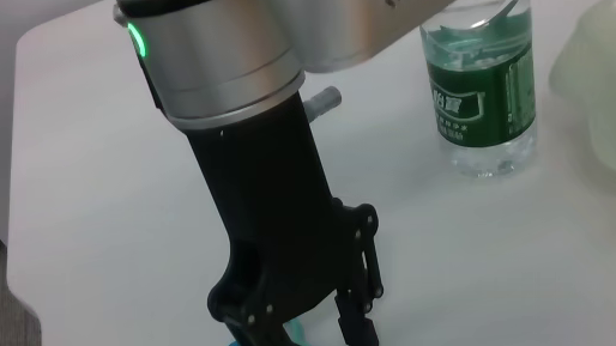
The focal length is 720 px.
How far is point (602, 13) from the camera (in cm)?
44.6
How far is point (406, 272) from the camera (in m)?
0.41
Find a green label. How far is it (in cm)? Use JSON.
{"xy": [485, 105], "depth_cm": 40.3}
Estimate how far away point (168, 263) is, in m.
0.46
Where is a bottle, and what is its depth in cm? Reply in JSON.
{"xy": [478, 40], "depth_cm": 37.8}
